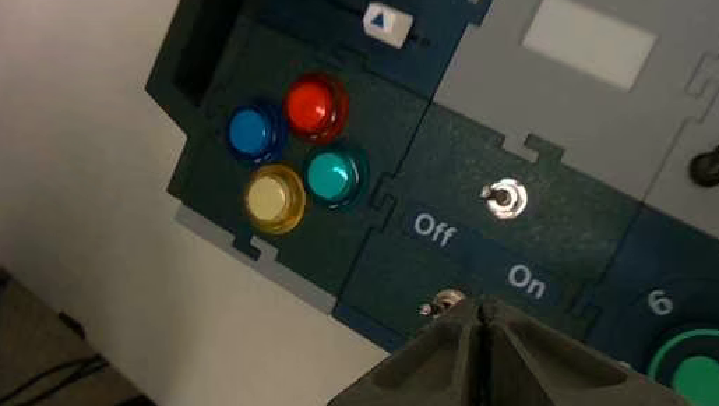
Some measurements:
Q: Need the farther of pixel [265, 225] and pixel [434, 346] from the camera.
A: pixel [265, 225]
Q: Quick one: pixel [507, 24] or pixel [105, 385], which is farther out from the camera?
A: pixel [105, 385]
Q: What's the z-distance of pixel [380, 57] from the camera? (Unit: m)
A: 0.271
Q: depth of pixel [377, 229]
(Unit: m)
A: 0.270
